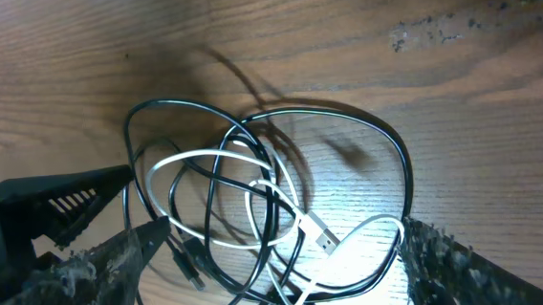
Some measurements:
[INFO] the spot at pixel (441, 275) distance to camera: 0.080 m
[INFO] viewer distance to the spot at pixel (252, 295): 0.273 m
[INFO] the spot at pixel (418, 197) camera distance: 0.208 m
